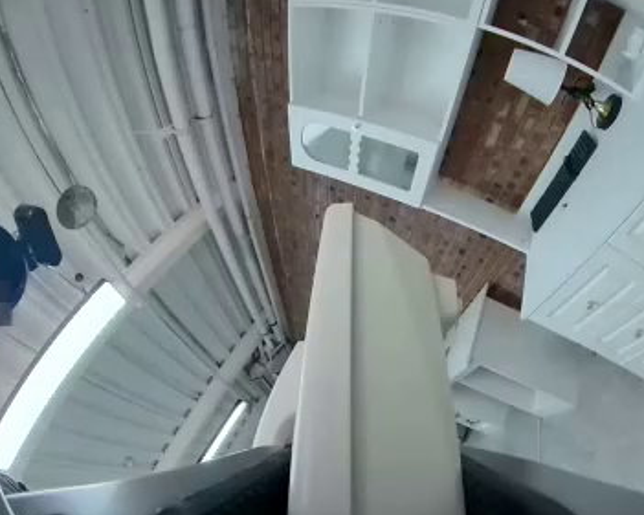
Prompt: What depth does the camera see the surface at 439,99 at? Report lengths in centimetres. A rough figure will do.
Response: About 106 centimetres.

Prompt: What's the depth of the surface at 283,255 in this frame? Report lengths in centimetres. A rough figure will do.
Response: About 264 centimetres.

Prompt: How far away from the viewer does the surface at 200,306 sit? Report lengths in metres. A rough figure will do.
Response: It's roughly 2.64 metres from the lens.

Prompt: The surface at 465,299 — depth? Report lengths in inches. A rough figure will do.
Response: Roughly 70 inches.

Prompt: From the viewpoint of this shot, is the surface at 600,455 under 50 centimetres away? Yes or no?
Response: no

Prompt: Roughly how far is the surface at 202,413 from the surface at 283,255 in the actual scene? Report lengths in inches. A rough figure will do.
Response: About 83 inches.

